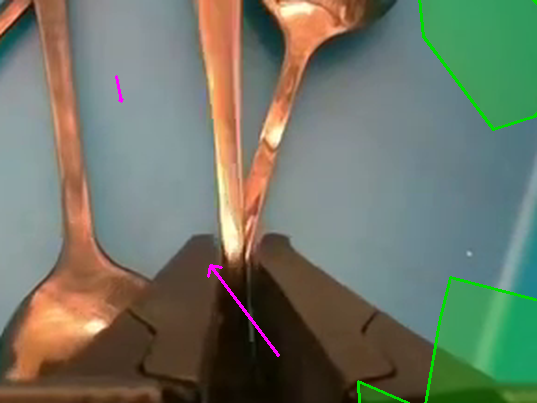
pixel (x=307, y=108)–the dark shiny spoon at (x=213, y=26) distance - 1.2 inches
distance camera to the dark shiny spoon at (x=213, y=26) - 5.3 inches
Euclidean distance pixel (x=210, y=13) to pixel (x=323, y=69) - 1.2 inches
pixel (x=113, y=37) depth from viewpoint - 5.6 inches
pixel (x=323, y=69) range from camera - 5.9 inches
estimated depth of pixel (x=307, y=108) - 5.7 inches
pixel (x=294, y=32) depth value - 5.3 inches
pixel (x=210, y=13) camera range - 5.3 inches
